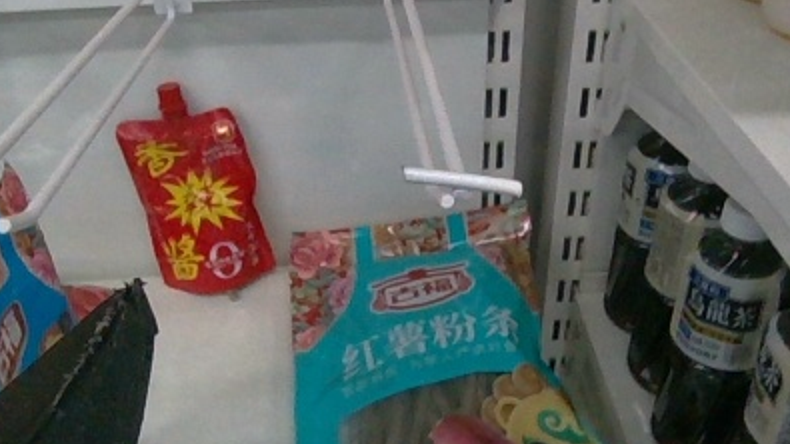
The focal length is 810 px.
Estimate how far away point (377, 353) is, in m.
0.547
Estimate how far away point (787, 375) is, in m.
0.432
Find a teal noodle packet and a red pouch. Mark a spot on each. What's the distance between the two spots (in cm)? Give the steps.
Teal noodle packet: pixel (449, 443), depth ≈ 46.6 cm
Red pouch: pixel (193, 211), depth ≈ 62.7 cm
Offset across the image ≈ 22.6 cm
Depth offset = 62.7 - 46.6 = 16.1 cm
Distance = √(offset across the image² + depth offset²) = √(22.6² + 16.1²) = 27.7 cm
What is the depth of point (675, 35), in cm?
49.7
